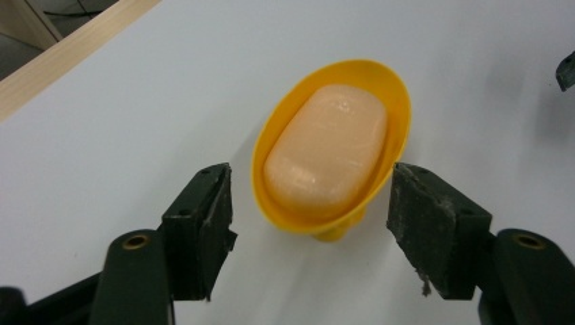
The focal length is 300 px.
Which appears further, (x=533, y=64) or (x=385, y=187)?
(x=533, y=64)

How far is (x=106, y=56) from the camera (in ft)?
1.017

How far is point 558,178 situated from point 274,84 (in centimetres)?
23.4

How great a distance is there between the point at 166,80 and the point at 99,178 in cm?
11.2

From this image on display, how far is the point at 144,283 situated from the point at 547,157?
0.281 metres

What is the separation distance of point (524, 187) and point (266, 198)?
185 millimetres

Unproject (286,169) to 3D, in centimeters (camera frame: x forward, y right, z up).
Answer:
(18.0, -0.1, -0.4)

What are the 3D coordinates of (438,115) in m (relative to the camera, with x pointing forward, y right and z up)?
(0.249, 0.128, 0.040)

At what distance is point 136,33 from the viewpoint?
330mm

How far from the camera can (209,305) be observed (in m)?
0.176

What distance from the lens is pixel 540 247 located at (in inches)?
2.45

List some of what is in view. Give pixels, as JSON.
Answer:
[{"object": "yellow soap dish", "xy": [393, 102]}]

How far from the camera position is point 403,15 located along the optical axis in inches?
12.90

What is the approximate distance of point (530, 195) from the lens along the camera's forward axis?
20.6cm

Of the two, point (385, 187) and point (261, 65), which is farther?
point (261, 65)

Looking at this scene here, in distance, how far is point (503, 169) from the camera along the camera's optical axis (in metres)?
0.218

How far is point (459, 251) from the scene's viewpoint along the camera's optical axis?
0.070 m
